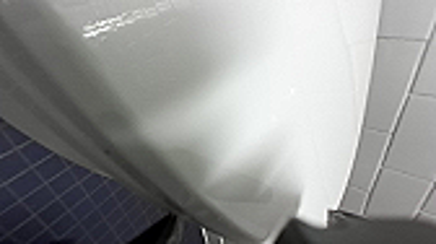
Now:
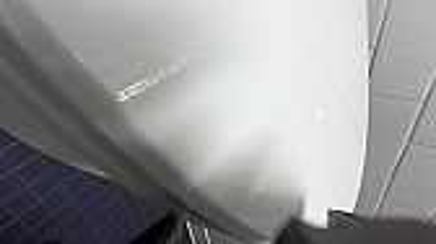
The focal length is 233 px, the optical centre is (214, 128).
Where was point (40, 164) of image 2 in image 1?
[56, 162]
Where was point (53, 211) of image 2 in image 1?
[70, 208]
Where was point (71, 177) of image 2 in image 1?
[87, 175]
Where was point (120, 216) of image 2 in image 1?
[135, 214]
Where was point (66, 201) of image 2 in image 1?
[82, 198]
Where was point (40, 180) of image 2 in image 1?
[57, 177]
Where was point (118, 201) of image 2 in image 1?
[133, 198]
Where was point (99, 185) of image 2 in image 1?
[115, 182]
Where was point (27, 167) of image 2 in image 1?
[44, 164]
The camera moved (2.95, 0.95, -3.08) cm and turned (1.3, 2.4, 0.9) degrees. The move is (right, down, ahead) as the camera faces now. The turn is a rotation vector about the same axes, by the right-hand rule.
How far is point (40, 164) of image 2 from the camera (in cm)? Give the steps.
Same point in image 1: (56, 162)
Lens distortion: small
Corrected for the turn = (56, 162) rotated by (-1.3, -2.4, -0.9) degrees = (41, 171)
Shift in y = 171 - 164 = 7 px, too small to triangulate
Depth ≈ 56.6 cm
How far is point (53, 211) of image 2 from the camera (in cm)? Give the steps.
Same point in image 1: (70, 208)
Lens distortion: small
Corrected for the turn = (70, 208) rotated by (-1.3, -2.4, -0.9) degrees = (56, 219)
Shift in y = 219 - 211 = 8 px, too small to triangulate
Depth ≈ 61.7 cm
